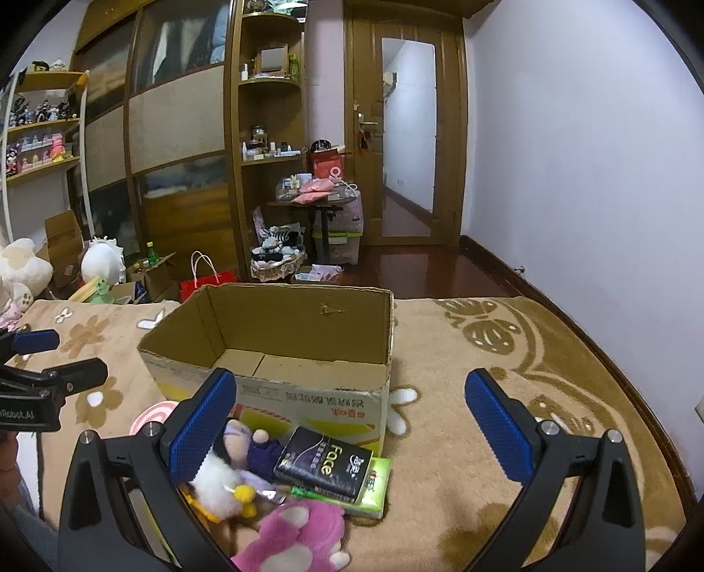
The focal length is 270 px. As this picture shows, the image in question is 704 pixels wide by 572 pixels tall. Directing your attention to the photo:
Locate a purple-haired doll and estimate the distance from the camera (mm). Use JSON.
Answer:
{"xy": [247, 445], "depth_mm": 194}

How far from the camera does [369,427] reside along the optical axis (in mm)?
190

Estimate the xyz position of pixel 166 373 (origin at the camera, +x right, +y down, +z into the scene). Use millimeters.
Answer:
(-173, 77, 205)

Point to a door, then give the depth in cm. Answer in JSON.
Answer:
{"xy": [406, 145], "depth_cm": 173.8}

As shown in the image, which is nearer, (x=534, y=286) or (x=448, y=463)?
(x=448, y=463)

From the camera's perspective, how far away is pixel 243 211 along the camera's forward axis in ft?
4.130

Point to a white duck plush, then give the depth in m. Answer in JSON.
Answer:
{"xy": [219, 484], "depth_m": 0.146}

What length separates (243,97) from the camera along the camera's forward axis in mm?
1025

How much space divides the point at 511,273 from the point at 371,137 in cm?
128.2

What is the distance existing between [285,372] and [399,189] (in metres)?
1.857

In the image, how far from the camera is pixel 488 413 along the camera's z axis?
8.2 centimetres

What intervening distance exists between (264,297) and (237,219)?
3.659 ft

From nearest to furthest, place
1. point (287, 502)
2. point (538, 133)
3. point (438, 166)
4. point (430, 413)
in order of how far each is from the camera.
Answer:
point (287, 502) < point (430, 413) < point (538, 133) < point (438, 166)

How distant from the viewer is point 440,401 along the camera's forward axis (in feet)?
0.908

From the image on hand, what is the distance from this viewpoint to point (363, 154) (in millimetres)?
1699

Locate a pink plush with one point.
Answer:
[295,534]

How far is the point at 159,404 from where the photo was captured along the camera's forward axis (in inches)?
8.45

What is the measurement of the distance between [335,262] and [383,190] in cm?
67.3

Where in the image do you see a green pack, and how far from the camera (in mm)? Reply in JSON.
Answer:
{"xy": [374, 484], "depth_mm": 173}

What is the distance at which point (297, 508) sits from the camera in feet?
0.449

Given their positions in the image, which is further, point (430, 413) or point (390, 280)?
point (390, 280)

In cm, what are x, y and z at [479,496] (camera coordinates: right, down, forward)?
(11.5, 18.2, 17.0)
